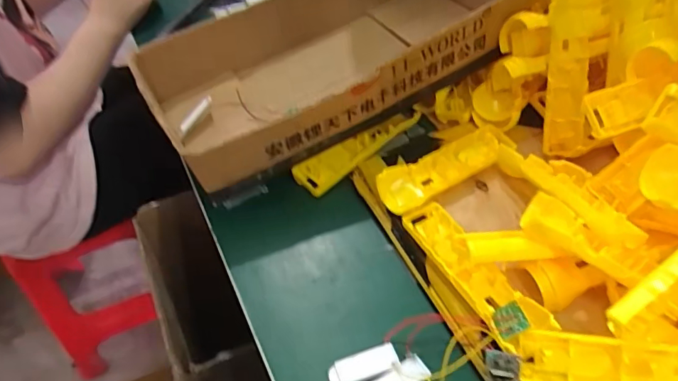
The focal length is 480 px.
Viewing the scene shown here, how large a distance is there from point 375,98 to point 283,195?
0.142 metres

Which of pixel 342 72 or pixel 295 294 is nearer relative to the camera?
pixel 295 294

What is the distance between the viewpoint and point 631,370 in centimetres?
34.2

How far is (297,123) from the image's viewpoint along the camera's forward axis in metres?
0.454

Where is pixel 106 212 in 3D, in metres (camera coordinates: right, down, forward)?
(-0.410, 0.040, 0.867)

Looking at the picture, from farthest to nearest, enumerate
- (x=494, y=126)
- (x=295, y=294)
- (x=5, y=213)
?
(x=5, y=213) → (x=494, y=126) → (x=295, y=294)

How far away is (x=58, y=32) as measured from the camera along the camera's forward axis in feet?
3.002

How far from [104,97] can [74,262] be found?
0.625 metres

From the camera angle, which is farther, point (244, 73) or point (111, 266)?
point (111, 266)

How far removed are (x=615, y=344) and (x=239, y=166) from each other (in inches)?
13.78

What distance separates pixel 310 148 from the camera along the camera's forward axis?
19.71 inches

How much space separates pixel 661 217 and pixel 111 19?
2.333 feet

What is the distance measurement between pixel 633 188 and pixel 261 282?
347 millimetres

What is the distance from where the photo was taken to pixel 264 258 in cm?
47.4

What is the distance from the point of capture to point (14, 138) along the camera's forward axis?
2.169 feet

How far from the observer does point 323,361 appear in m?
0.402

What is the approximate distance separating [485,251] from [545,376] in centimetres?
10.7

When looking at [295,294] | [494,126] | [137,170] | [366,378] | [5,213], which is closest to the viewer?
[366,378]

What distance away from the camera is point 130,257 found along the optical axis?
4.254 ft

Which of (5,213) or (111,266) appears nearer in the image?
(5,213)

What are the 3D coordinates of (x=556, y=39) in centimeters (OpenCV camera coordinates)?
(23.3, -16.0, 52.3)

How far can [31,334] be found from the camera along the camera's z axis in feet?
4.020

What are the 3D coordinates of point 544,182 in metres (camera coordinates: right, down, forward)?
(0.196, -0.007, 0.460)
